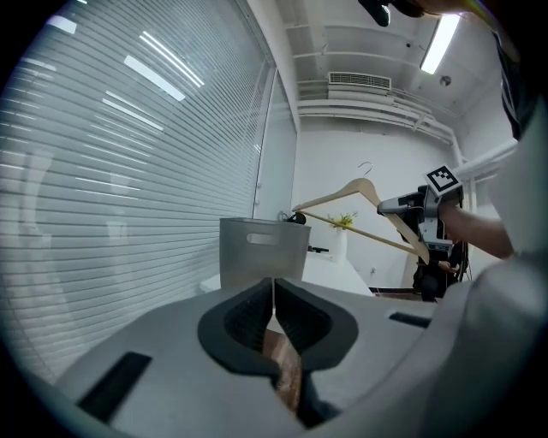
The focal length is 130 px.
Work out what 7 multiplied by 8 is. 56
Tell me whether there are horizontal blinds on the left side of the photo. Yes, there are.
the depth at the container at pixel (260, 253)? 32 centimetres.
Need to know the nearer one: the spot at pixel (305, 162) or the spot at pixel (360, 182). The spot at pixel (360, 182).
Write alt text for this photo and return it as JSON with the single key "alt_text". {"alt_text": "Fisheye view from a gripper camera in a white room with window blinds, a grey bin and a wooden clothes hanger held up by another gripper."}
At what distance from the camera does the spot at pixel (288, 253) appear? 32 centimetres.
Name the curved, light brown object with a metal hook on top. A wooden clothes hanger
